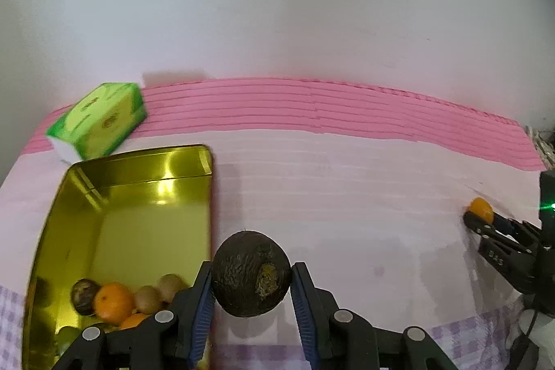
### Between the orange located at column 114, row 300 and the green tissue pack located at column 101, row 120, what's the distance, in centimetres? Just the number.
22.9

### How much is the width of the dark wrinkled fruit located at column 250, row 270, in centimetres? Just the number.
3.7

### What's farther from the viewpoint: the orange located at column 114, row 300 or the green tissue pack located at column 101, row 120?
green tissue pack

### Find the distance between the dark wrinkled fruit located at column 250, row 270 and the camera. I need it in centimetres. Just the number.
10.0

